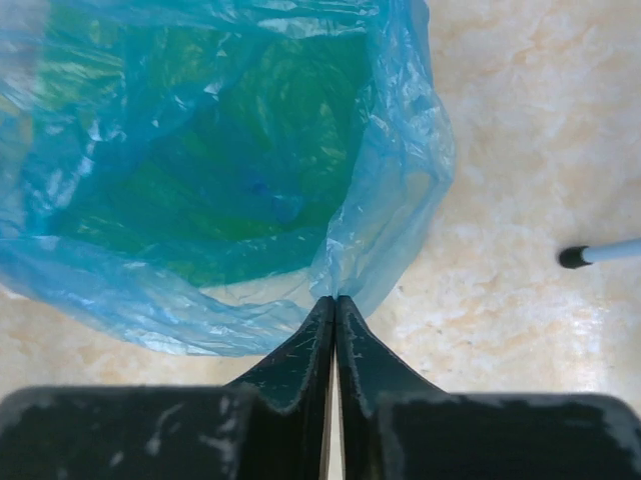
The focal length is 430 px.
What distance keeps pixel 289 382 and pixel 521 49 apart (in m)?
0.454

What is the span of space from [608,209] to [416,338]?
0.699 feet

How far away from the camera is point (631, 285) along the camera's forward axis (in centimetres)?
36.1

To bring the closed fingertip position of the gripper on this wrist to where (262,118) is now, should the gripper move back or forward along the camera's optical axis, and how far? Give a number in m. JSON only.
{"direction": "forward", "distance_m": 0.110}

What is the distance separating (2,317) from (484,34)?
711 mm

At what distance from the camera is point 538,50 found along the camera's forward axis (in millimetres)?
413

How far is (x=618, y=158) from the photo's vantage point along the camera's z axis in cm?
37.7

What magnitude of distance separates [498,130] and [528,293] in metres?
0.162

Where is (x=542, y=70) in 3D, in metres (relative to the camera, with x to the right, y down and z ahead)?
(0.217, -0.166, 0.410)

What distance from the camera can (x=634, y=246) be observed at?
31.0cm

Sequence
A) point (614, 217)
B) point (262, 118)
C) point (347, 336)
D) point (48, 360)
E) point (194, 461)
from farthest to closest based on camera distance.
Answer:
1. point (48, 360)
2. point (614, 217)
3. point (262, 118)
4. point (347, 336)
5. point (194, 461)

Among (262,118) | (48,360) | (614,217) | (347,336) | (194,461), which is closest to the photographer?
(194,461)

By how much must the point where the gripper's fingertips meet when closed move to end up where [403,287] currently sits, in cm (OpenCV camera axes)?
(7.8, 2.6, 28.3)

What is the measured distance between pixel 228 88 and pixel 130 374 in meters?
0.411

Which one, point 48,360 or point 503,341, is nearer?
point 503,341

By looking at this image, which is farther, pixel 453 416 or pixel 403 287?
pixel 403 287

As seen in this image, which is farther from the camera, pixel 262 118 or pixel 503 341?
pixel 503 341

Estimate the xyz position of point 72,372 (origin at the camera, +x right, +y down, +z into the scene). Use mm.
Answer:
(-314, 169, 565)

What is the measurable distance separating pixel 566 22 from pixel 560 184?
163 millimetres

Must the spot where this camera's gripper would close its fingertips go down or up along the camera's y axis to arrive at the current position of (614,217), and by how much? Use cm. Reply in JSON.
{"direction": "up", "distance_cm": 4.2}

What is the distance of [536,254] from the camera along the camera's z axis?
1.284ft

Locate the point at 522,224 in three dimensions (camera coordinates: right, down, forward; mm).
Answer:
(192, -15, 399)

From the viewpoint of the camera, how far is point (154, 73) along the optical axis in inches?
10.45

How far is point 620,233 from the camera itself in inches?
14.52

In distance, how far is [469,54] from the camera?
0.437 meters

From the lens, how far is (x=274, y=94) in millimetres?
255

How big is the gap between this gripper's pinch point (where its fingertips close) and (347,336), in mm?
45
